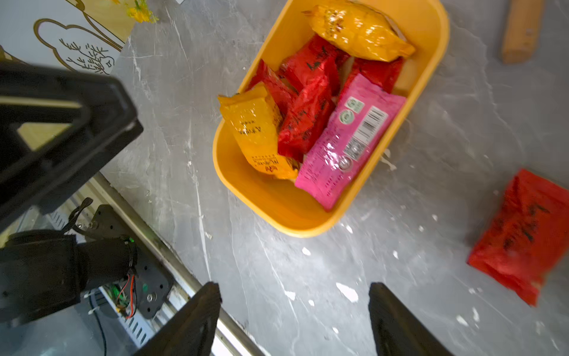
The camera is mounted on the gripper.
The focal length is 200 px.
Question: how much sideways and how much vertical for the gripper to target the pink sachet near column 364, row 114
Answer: The offset is 0.073 m right and 0.053 m up.

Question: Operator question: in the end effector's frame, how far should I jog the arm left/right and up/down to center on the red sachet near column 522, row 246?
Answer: The alignment correction needed for the red sachet near column 522, row 246 in the end effector's frame is 0.196 m right and 0.035 m down.

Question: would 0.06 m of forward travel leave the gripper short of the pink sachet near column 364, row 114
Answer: Yes

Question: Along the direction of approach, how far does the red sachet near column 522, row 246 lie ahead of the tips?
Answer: About 0.066 m along the axis.

